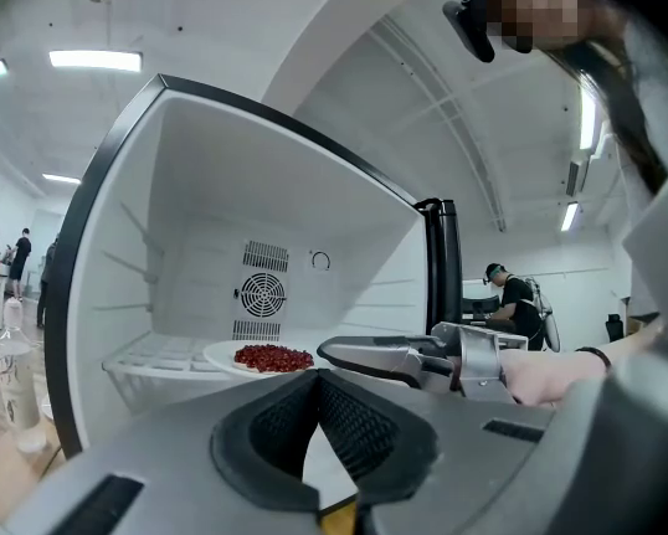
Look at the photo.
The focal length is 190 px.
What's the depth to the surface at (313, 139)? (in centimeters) The depth is 18.2 cm.
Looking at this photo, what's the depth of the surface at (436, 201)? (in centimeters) About 29.5 cm from the camera.
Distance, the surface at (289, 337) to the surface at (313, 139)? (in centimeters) 32.9 cm or so.
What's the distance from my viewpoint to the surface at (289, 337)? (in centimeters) Roughly 34.7 cm.
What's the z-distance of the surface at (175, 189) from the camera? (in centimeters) 18.9 cm, roughly.
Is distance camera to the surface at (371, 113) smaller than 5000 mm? Yes.
